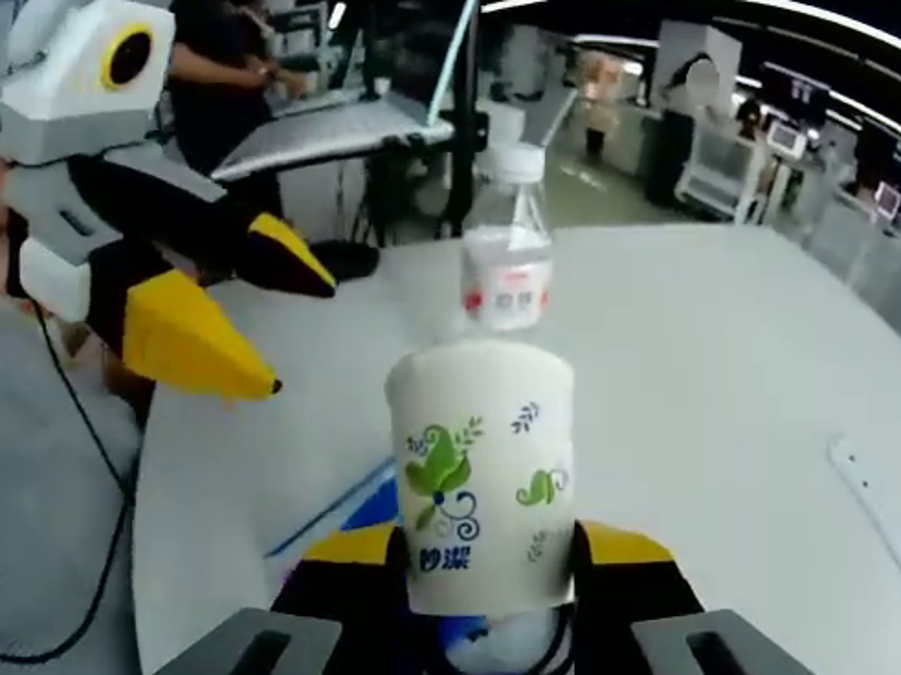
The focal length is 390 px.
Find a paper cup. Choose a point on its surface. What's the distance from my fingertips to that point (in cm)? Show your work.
Where the fingertips would meet: pixel (508, 512), depth ≈ 12.8 cm
Paper cup: pixel (479, 406), depth ≈ 10.9 cm
Ahead = object depth - fingertip depth = 10.9 - 12.8 = -1.9 cm
Right of the fingertips ≈ -1.0 cm
Down from the fingertips ≈ -4.1 cm
Total distance = √(ahead² + right² + down²) = √((-1.9)² + (-1.0)² + (-4.1)²) = 4.6 cm
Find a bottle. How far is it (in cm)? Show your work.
Position in the image: (507, 255)
Edges: (463, 237), (549, 237)
Apparent size = 549 - 463 = 86 px
Real size ≈ 5.3 cm
Depth = focal length × real size / apparent size = 390 × 5.3 / 86 = 24.0 cm
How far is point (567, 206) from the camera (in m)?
2.684
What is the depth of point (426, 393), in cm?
11.5
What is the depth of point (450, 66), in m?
0.314
